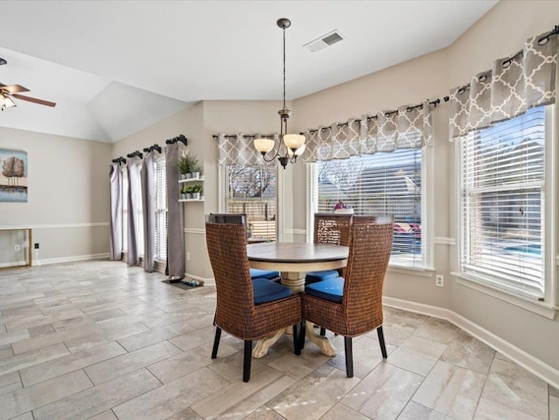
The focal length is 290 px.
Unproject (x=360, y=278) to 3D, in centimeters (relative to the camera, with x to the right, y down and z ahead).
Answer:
(55, 47, 195)

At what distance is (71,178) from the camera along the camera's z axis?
6544 mm

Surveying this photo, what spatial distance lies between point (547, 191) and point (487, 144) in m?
0.71

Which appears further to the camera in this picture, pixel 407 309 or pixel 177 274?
pixel 177 274

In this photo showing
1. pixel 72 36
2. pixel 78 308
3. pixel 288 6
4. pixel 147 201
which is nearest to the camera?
pixel 288 6

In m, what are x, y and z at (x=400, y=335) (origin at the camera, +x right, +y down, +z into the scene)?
(1.09, 1.13, 2.56)

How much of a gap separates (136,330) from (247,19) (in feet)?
10.0

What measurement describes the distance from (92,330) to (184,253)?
2.10 m

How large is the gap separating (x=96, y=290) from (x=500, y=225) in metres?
4.94

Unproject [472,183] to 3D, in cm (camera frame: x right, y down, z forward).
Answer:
(177, -24, 259)

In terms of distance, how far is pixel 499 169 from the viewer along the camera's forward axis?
2.30 metres

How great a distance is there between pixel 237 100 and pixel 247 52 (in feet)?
4.43

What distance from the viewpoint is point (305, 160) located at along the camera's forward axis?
161 inches

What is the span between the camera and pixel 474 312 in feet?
8.33

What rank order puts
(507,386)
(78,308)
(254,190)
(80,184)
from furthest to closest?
(80,184) > (254,190) > (78,308) > (507,386)

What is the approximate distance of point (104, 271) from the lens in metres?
5.49

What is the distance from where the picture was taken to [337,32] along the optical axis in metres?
2.71

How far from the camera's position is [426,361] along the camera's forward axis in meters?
2.12

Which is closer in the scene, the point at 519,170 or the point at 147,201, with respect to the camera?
the point at 519,170

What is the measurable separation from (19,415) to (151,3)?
2943 millimetres

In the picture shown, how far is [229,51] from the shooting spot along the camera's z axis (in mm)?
3092

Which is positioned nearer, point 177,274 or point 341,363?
point 341,363

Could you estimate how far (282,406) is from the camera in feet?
5.52
